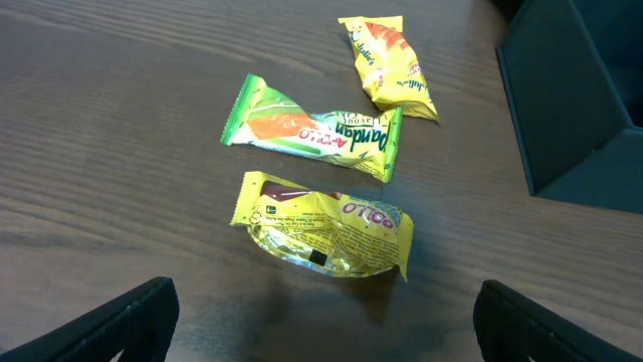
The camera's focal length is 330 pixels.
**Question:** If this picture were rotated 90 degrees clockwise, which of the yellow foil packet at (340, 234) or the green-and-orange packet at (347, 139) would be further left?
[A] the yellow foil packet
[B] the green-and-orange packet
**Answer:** A

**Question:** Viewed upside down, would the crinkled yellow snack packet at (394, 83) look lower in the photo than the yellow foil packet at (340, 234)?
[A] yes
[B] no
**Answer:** A

